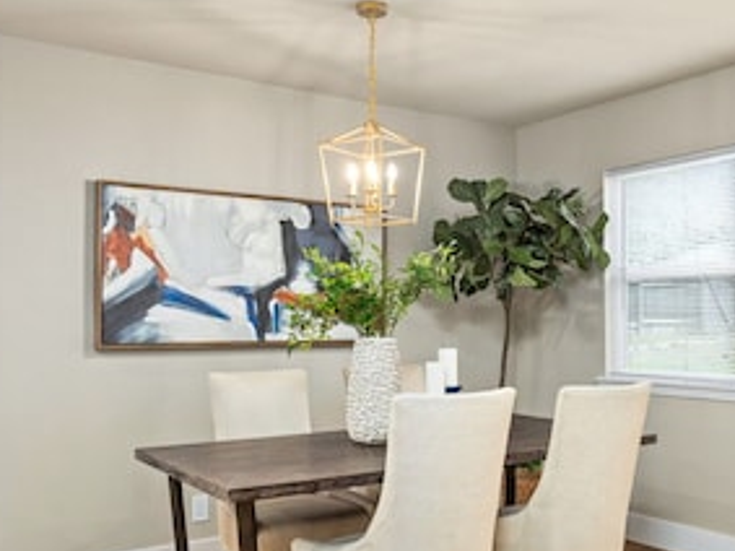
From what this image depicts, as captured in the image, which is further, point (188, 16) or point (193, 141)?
point (193, 141)

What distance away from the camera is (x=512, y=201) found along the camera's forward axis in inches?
181

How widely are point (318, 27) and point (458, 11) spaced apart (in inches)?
23.7

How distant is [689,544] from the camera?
12.9 feet

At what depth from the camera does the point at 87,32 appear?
12.2ft

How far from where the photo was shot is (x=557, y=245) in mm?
4408

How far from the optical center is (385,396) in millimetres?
2918

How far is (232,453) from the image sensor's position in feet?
9.28

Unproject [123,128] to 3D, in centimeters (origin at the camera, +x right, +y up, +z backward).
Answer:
(-111, 67, -402)

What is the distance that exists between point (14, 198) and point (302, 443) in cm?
174

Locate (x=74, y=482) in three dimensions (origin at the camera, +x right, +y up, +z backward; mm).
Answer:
(-1297, -933, -3814)

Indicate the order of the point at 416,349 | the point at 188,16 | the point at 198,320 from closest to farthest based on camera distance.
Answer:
the point at 188,16 < the point at 198,320 < the point at 416,349

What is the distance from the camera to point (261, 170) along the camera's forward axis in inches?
171

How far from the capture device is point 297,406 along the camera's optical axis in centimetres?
359

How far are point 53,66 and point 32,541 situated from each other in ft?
6.84

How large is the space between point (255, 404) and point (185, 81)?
5.50ft

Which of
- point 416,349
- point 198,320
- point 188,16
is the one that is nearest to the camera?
point 188,16

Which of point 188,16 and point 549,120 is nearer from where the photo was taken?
point 188,16

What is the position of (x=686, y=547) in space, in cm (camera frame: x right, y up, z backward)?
(162, -137, -394)

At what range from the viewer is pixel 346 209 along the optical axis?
452 cm

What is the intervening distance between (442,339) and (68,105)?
2.34 metres

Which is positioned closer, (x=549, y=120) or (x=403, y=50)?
(x=403, y=50)

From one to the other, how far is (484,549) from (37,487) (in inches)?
87.7
